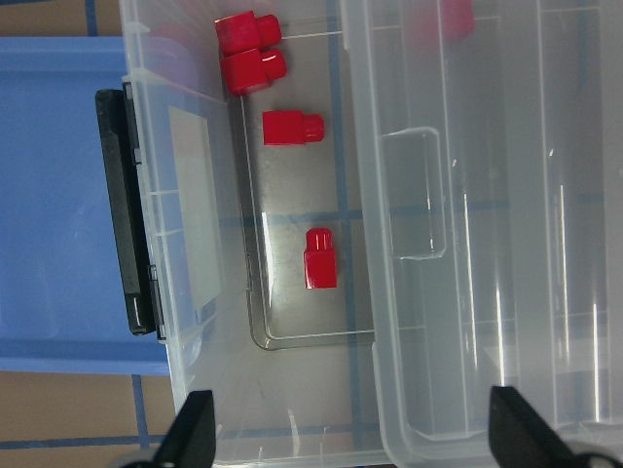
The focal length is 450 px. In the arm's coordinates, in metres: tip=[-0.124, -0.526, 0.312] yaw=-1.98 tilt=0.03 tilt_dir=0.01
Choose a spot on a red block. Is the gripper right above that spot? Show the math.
Red block: at (318, 257)
Spot straight below the gripper: (332, 269)
Offset right in the picture ~ -0.013 m
Offset up in the picture ~ 0.012 m
Picture right, in the arm's axes = (cos(yaw), sin(yaw)) = (cos(-1.98), sin(-1.98)) = (-0.398, -0.917)
Picture up, in the arm's axes = (-sin(yaw), cos(yaw)) = (0.917, -0.398)
Move = offset right * picture right + offset up * picture up = -0.013 * (-0.398, -0.917) + 0.012 * (0.917, -0.398) = (0.016, 0.007) m
New position = tip + move = (-0.124, -0.526) + (0.016, 0.007) = (-0.108, -0.519) m
Distance to move = sqrt(0.016**2 + 0.007**2) = 0.017 m
Lined up (within 0.02 m)? 0.017 < 0.02, so yes
